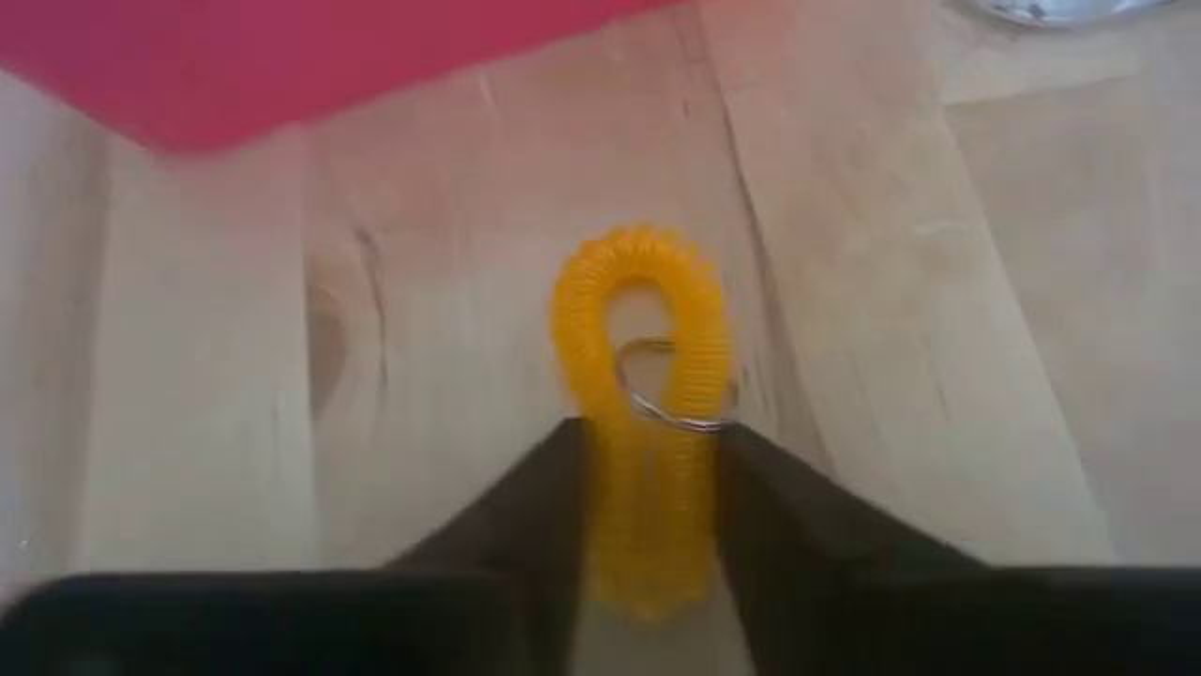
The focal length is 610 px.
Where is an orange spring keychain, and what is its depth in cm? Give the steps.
Position in the image: (652, 457)
Opposite edges: (626, 230), (680, 605)
Apparent size = √((680 - 626)² + (605 - 230)²) = 379 px
Physical size ≈ 6.9 cm
Distance = focal length × physical size / apparent size = 610 × 6.9 / 379 = 11.1 cm
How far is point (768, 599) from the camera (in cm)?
7.8
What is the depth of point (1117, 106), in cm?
13.0
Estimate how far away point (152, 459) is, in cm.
11.3
